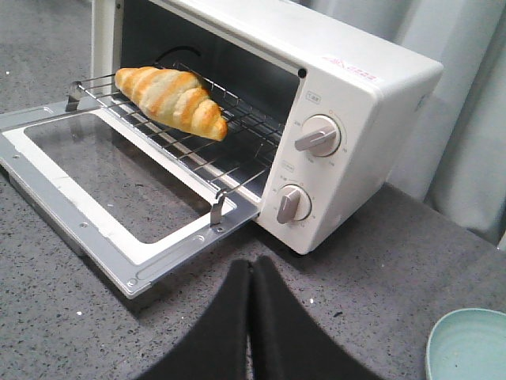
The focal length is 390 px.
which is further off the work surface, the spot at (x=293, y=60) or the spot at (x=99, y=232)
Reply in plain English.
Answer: Of the spot at (x=293, y=60) and the spot at (x=99, y=232), the spot at (x=293, y=60) is higher.
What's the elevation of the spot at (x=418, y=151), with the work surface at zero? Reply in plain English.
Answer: Relative to the work surface, the height of the spot at (x=418, y=151) is 2.6 inches.
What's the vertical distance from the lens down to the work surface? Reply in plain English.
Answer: The camera is 11.4 inches above the work surface.
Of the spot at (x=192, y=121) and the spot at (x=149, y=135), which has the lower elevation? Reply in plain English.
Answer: The one that's lower is the spot at (x=149, y=135).
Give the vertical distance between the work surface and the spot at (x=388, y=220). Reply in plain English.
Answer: Measured up from the work surface, the spot at (x=388, y=220) is at 0.0 inches.
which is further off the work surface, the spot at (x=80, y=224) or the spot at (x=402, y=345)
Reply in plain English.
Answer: The one that's higher is the spot at (x=80, y=224).
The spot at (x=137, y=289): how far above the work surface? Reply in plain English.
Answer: The spot at (x=137, y=289) is 1.3 inches above the work surface.
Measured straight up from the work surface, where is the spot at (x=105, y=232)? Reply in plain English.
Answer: Measured up from the work surface, the spot at (x=105, y=232) is at 1.3 inches.
